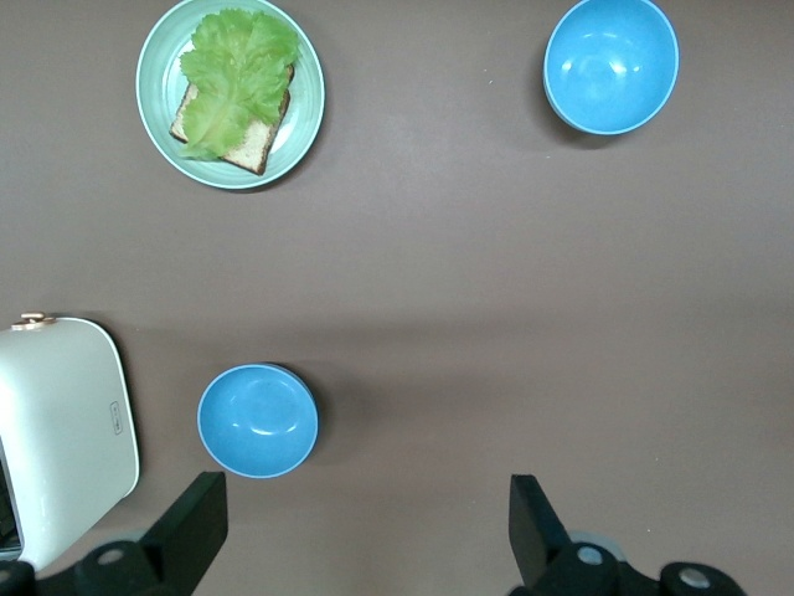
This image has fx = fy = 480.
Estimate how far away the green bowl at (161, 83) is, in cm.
50.8
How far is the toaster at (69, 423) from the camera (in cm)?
50.3
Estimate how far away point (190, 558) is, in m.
0.125
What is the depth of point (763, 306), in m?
0.564
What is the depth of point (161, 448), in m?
0.597
